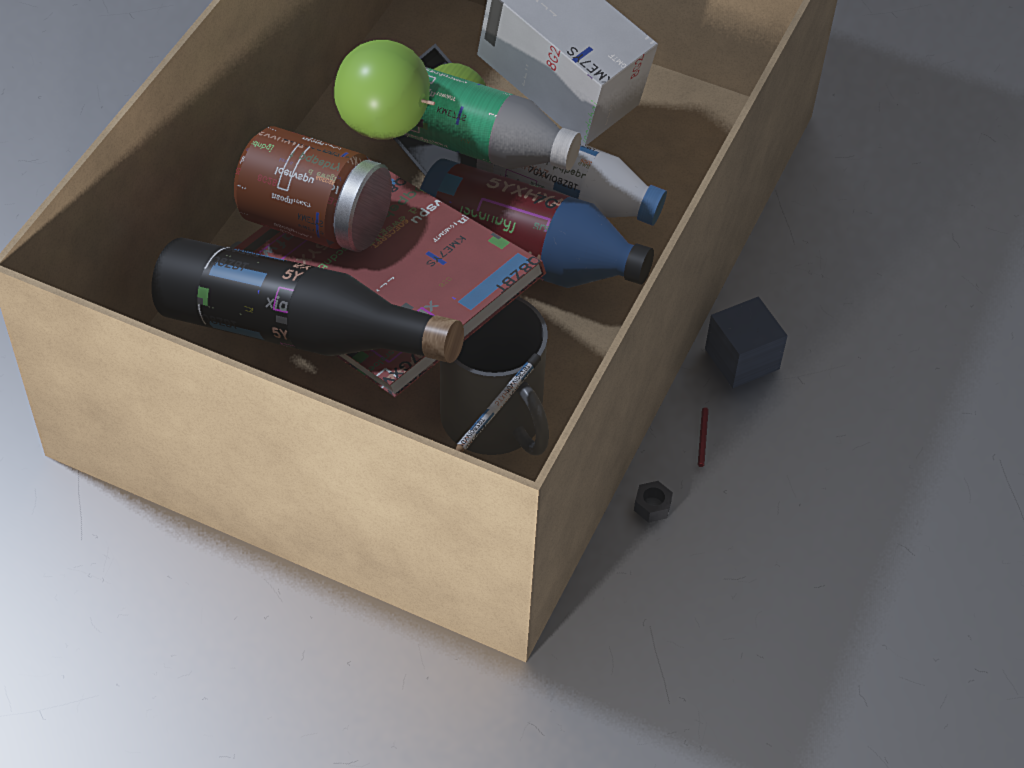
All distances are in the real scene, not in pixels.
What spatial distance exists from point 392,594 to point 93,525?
232 mm

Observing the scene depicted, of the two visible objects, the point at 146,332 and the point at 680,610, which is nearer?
the point at 146,332

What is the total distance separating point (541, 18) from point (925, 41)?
0.436 meters

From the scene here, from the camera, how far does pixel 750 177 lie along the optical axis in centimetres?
146.1

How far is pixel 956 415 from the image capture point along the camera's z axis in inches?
57.56

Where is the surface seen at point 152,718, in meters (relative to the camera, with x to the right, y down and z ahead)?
(-0.247, 0.230, 1.288)

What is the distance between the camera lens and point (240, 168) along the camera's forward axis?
1.384 m

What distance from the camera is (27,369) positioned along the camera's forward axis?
1.323 meters

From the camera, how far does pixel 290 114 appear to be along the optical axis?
1.598m

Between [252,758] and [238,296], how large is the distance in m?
0.320

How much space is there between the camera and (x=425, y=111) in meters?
1.440

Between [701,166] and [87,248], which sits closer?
[87,248]

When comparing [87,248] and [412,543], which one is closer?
[412,543]

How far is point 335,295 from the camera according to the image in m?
1.302

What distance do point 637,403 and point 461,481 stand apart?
22.4 centimetres

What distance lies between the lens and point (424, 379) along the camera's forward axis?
1.464 meters

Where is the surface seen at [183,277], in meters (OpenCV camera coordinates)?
(-0.235, -0.076, 1.342)
